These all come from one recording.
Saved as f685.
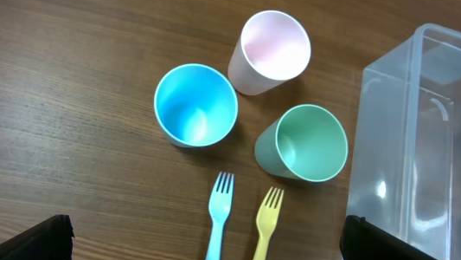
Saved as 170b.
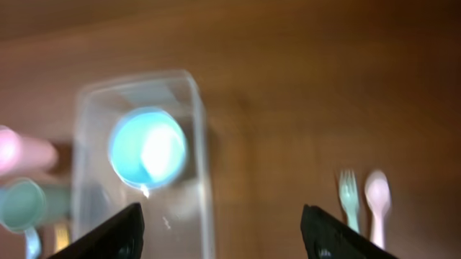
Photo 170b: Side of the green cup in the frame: left.
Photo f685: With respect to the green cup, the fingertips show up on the left side of the frame.
